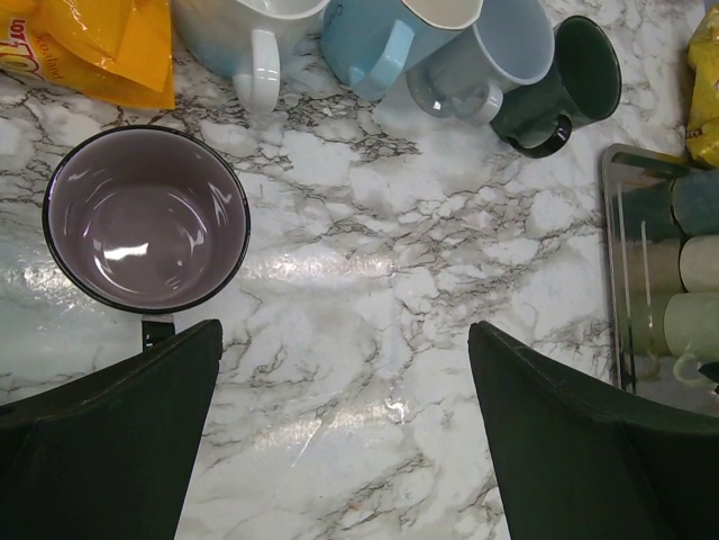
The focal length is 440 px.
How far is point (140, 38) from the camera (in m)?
0.247
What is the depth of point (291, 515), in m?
0.312
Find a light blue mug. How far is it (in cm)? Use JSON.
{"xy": [375, 39], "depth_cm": 28.2}
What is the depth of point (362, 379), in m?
0.346
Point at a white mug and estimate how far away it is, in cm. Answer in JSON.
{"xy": [238, 38], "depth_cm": 25.7}
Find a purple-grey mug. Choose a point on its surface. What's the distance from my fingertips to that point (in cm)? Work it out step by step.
Where the fingertips would meet: at (343, 331), depth ~ 14.9 cm
Purple-grey mug: at (146, 210), depth ~ 27.6 cm
Ahead = object depth - fingertip depth = 27.6 - 14.9 = 12.7 cm
Right of the fingertips ~ -13.0 cm
Down from the fingertips ~ -5.9 cm
Total distance = sqrt(ahead**2 + right**2 + down**2) = sqrt(12.7**2 + (-13.0)**2 + (-5.9)**2) = 19.1 cm
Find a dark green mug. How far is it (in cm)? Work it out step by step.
Location: (555, 100)
Opposite edges: (522, 152), (608, 38)
Apparent span = sqrt((608 - 522)**2 + (152 - 38)**2) = 143 px
Physical span ~ 12.7 cm
Distance from the camera = focal length * physical span / apparent span = 440 * 12.7 / 143 = 39.1 cm
